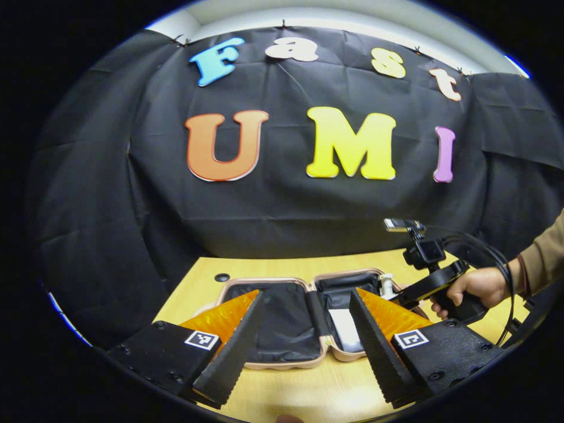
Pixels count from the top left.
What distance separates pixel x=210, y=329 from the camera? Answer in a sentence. The photo places pixel x=210, y=329 at a depth of 77 mm.
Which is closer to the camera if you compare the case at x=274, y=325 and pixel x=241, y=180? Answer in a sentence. The nearer to the camera, of the case at x=274, y=325 and pixel x=241, y=180, is the case at x=274, y=325.
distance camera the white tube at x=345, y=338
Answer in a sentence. From where the picture was taken, the white tube at x=345, y=338 is about 291 mm away.
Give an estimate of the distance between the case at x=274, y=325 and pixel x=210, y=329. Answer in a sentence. From the case at x=274, y=325 to pixel x=210, y=329 it is 306 mm.
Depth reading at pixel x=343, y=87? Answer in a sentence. Pixel x=343, y=87 is at a depth of 537 mm.
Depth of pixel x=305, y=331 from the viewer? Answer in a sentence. In camera coordinates, pixel x=305, y=331 has a depth of 297 mm.
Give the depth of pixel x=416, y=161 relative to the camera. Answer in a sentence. By my estimate, pixel x=416, y=161 is 593 mm from the camera.
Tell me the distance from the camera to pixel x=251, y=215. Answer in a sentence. Seen from the camera, pixel x=251, y=215 lies at a depth of 637 mm.
